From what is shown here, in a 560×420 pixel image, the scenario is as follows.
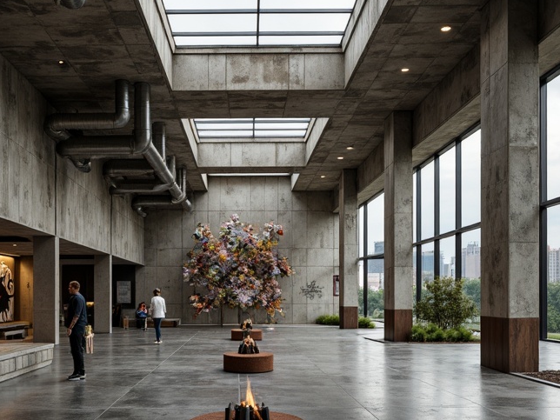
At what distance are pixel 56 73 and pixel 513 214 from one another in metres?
10.5

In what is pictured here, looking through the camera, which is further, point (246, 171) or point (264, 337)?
point (246, 171)

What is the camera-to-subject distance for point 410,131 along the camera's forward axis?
2247cm

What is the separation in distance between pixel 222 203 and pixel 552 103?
21768 mm

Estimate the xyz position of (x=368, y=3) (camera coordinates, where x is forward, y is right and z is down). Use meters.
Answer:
(15.17, 1.85, -4.39)

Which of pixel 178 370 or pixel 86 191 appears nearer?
pixel 178 370

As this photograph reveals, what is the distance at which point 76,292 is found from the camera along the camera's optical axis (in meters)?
13.1

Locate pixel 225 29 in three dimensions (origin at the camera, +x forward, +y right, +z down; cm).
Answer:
(1731, -134, -442)

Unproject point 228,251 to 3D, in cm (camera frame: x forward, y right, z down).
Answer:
(2783, -204, 161)

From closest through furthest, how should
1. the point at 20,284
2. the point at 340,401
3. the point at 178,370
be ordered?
the point at 340,401 < the point at 178,370 < the point at 20,284

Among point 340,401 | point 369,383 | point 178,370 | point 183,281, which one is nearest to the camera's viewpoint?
point 340,401

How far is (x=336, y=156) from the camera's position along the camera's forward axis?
28.9 meters

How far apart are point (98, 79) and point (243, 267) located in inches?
488

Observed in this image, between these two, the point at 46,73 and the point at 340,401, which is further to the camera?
the point at 46,73

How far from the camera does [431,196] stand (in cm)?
2696

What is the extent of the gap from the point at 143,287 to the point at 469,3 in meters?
26.5

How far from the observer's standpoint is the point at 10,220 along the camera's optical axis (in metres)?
15.2

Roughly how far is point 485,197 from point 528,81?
2308mm

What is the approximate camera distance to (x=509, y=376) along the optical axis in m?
12.5

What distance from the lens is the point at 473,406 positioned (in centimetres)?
923

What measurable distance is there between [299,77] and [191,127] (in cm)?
856

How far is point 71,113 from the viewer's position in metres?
17.6

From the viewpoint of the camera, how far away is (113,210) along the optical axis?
28254 mm
